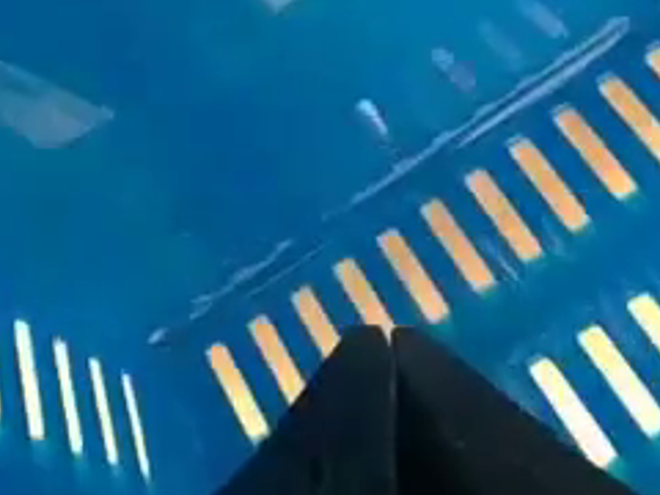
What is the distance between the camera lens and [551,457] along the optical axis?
0.072m

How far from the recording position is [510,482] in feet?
0.221

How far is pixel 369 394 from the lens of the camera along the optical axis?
8.4 cm

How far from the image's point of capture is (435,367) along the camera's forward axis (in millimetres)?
92

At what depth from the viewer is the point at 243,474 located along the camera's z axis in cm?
6.8

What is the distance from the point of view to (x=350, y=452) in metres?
0.072

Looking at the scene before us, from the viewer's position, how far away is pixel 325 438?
0.243 feet
